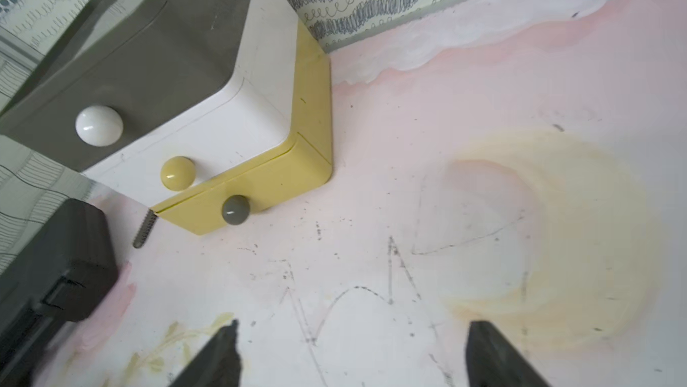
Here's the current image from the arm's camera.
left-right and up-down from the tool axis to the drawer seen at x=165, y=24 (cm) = left: 11.8, then up: 5.7
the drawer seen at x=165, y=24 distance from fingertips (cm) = 20.4
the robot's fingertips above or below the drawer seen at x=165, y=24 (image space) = below
